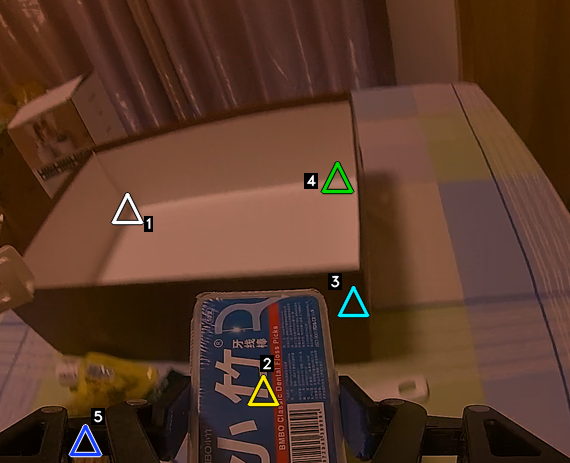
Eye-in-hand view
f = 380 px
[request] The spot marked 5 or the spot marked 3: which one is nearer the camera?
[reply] spot marked 5
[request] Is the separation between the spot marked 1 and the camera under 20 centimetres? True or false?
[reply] False
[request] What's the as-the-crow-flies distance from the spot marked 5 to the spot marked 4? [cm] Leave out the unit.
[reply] 42.4
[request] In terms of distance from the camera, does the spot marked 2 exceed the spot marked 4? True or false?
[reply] False
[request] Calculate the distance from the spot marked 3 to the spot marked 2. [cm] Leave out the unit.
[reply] 13.3
